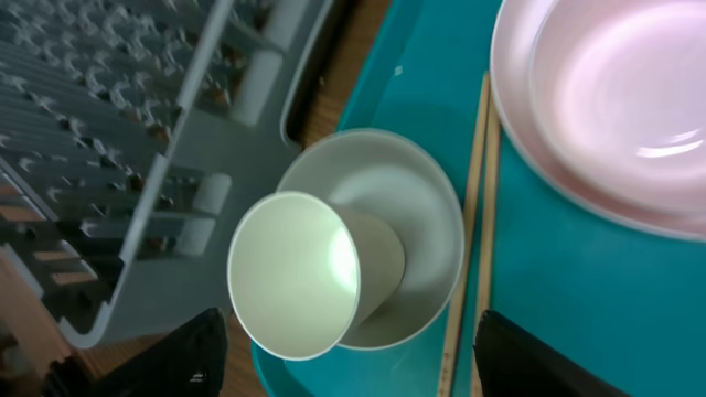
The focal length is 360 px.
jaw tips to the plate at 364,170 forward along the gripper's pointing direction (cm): 15
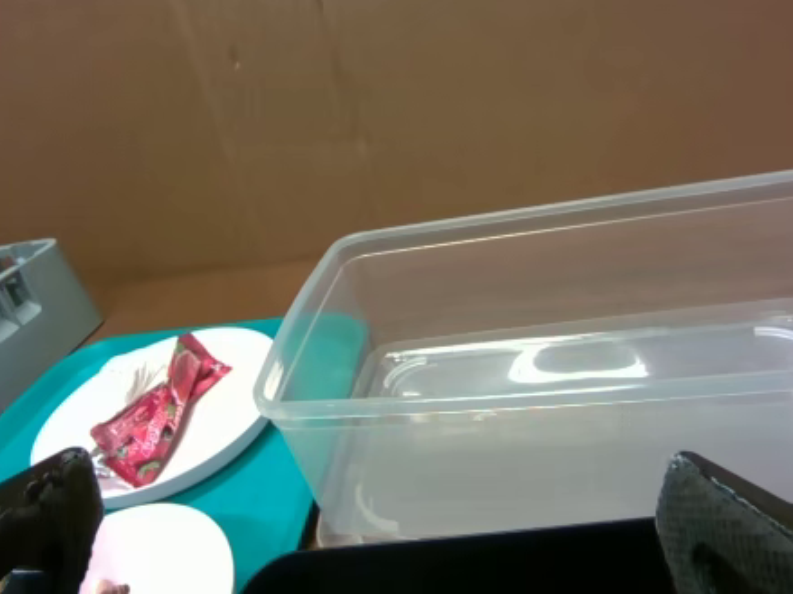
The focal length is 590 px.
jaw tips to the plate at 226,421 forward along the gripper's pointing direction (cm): 26
